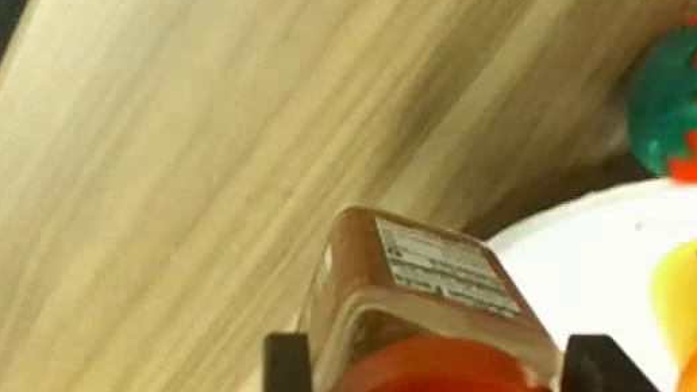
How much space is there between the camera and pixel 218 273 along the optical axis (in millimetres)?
325

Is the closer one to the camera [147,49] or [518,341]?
[518,341]

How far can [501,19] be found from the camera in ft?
0.943

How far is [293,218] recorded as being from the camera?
0.316 m

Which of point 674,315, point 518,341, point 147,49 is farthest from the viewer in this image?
point 674,315

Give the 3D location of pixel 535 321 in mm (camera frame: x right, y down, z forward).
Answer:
(35, 24, 191)

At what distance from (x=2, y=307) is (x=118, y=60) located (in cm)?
10.1

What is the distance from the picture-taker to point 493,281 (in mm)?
212

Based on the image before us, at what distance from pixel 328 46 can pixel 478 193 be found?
68mm

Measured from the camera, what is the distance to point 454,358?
15.8 centimetres

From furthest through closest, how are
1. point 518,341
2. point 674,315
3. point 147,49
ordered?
1. point 674,315
2. point 147,49
3. point 518,341

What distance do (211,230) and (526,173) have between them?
0.100 m

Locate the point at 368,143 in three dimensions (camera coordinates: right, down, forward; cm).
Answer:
(0.5, -1.6, 30.4)

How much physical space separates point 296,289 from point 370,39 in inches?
3.53

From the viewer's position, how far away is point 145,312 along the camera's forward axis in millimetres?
331

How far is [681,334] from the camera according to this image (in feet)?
0.989

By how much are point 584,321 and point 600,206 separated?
5.7 centimetres

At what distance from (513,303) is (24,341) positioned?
201 millimetres

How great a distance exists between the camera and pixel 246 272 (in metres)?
0.325

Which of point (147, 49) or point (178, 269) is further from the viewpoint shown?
point (178, 269)

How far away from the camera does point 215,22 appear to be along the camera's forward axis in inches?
11.14

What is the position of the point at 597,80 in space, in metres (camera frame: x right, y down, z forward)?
(0.072, -0.033, 0.298)

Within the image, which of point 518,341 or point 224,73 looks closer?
point 518,341
